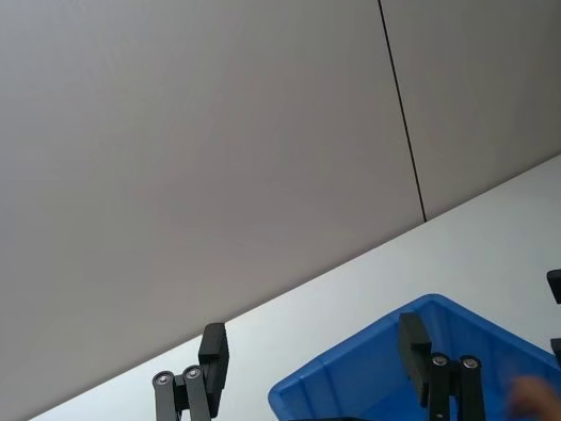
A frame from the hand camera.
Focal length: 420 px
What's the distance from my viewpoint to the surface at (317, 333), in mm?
Approximately 498 mm
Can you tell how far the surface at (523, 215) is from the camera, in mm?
Approximately 597 mm
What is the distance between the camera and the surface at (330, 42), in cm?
Approximately 55.4 cm
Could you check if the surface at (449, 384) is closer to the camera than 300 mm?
Yes
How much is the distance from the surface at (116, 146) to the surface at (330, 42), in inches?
Approximately 12.0 in
